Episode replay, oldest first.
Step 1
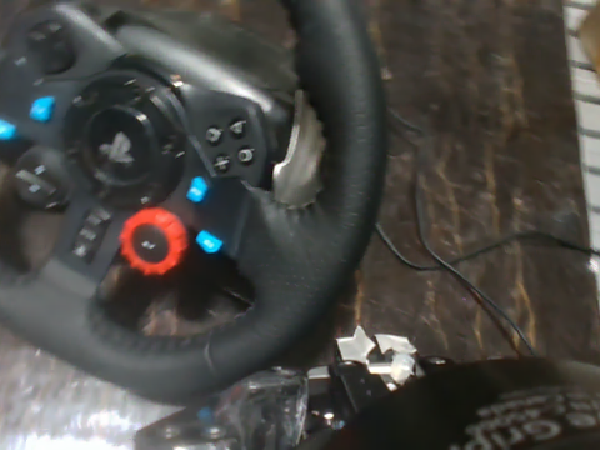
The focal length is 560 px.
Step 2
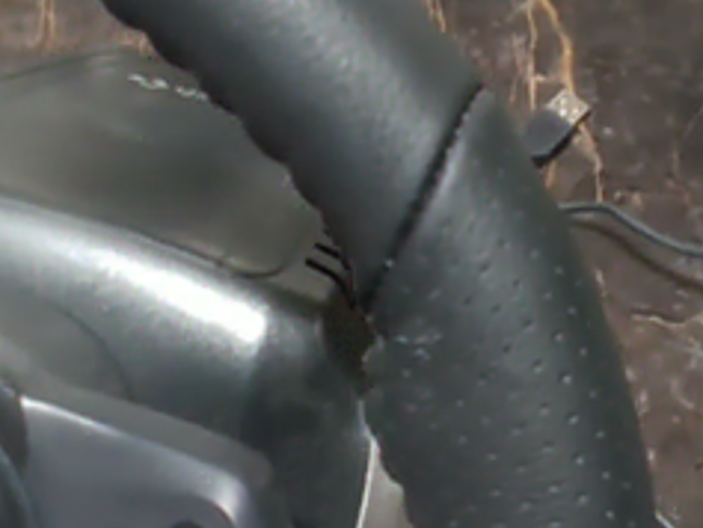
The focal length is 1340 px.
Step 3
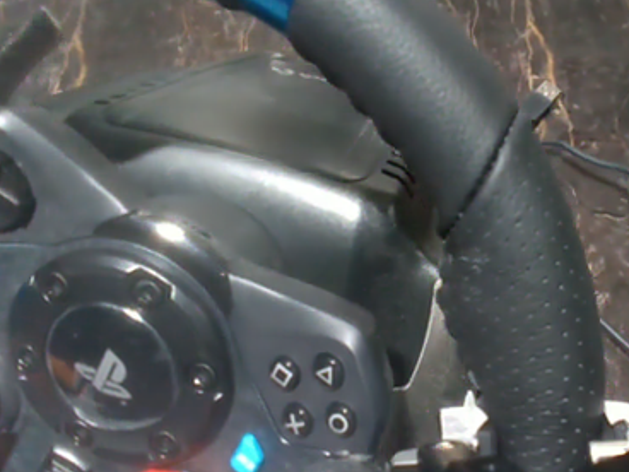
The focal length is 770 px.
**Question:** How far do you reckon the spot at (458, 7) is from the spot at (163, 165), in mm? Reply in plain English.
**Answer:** It comes to 316 mm.

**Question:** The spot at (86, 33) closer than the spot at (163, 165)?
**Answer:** no

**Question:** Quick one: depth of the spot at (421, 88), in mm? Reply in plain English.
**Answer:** Roughly 163 mm.

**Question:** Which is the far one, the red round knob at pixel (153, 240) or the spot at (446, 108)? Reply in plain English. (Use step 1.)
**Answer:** I'd go with the spot at (446, 108).

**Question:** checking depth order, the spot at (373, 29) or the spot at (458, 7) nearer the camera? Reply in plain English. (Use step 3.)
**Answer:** The spot at (373, 29) is the nearer one.

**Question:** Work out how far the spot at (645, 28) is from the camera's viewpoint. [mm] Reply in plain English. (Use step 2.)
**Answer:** The camera is 528 mm from the spot at (645, 28).

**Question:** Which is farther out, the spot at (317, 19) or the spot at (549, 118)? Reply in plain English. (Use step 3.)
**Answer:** The spot at (549, 118) is further away.

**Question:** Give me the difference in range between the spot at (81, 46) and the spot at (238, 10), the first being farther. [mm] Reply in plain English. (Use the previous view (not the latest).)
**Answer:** About 341 mm.

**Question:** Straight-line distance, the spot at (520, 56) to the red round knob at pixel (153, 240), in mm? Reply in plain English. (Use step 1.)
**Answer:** Straight line: 488 mm.

